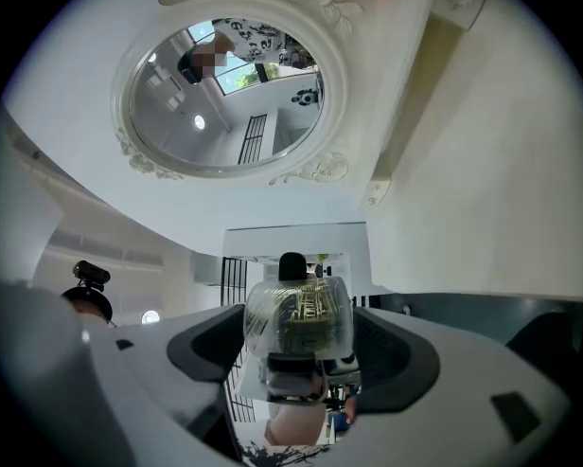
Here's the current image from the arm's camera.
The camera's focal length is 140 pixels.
- black cap visible: yes
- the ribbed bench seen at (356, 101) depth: not in frame
- the spot at pixel (257, 224) z distance from camera: 119 centimetres
